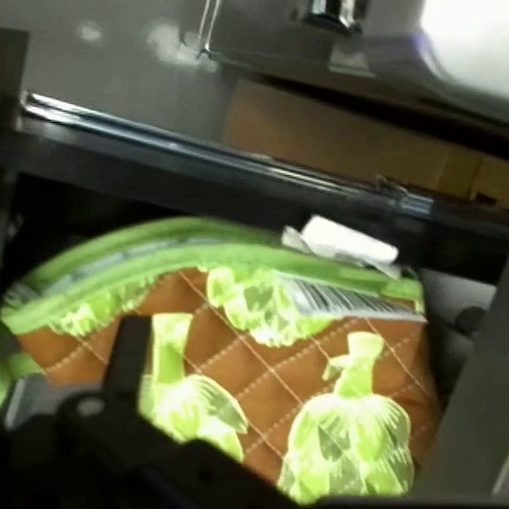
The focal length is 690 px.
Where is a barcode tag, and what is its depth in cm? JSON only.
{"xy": [321, 301], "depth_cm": 26.0}
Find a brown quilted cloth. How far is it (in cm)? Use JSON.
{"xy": [272, 376], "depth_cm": 26.9}
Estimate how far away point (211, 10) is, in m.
0.738
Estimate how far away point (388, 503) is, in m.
0.099
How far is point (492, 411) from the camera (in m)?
0.212
